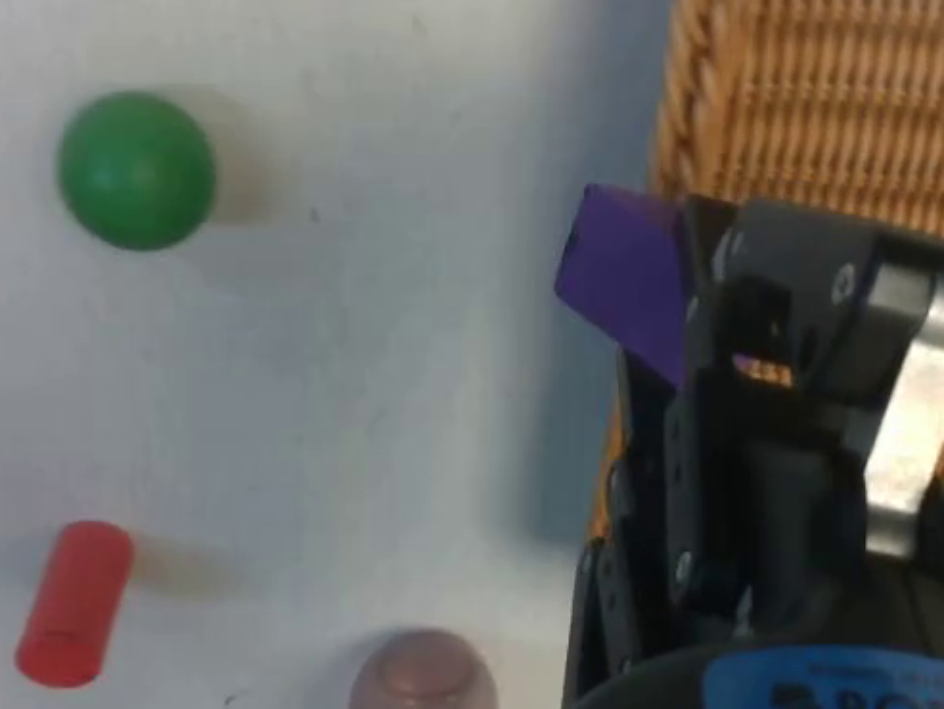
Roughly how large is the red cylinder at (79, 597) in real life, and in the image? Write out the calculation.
Real span ~ 6.5 cm
Edge pixels: (50, 684), (104, 523)
Span in the image = sqrt((104 - 50)**2 + (684 - 523)**2) = 170 px
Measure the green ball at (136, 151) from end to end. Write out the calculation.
Real span ~ 4.3 cm
Edge pixels: (136, 92), (136, 250)
Span in the image = 250 - 92 = 158 px
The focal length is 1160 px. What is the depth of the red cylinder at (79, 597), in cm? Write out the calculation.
Distance = focal length * real span / span in the image = 1160 * 6.5 / 170 = 44.4 cm
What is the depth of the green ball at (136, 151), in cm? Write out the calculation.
Distance = focal length * real span / span in the image = 1160 * 4.3 / 158 = 31.6 cm
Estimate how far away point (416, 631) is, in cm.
50.8
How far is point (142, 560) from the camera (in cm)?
46.9
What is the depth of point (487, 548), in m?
0.478
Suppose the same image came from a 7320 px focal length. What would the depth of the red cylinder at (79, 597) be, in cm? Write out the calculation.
Distance = focal length * real span / span in the image = 7320 * 6.5 / 170 = 279.9 cm
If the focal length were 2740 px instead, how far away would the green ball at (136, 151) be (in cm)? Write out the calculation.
Distance = focal length * real span / span in the image = 2740 * 4.3 / 158 = 74.6 cm
